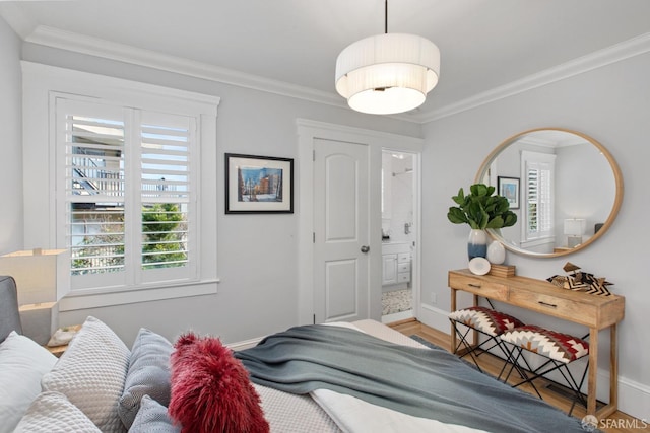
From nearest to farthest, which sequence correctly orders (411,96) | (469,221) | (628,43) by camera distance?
(411,96) → (628,43) → (469,221)

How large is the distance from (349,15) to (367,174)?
1803 mm

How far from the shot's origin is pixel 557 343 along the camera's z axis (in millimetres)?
2066

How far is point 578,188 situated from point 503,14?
4.84 ft

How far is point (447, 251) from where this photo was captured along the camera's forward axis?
11.4ft

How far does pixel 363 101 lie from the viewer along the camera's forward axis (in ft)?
5.52

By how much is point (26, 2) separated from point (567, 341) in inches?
155

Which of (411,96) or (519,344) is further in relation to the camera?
(519,344)

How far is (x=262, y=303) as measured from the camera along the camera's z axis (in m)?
2.88

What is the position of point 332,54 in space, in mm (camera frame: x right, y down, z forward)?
(57, -1211, 2305)

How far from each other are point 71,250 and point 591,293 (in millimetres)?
3676

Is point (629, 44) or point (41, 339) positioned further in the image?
point (629, 44)

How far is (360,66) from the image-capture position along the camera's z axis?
1322 mm

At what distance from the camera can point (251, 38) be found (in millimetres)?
2111

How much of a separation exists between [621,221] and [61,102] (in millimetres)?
3980

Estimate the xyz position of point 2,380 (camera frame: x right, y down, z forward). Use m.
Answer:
(-0.95, 0.48, 0.91)

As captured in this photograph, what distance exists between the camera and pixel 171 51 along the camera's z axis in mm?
2293

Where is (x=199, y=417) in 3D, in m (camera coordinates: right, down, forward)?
(-0.35, 0.56, 0.87)

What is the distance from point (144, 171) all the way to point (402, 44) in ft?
6.71

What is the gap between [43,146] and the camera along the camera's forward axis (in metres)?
2.06

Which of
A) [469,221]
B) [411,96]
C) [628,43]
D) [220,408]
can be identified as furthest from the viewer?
[469,221]

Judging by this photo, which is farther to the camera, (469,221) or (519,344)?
(469,221)

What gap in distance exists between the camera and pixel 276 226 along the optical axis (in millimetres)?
2938
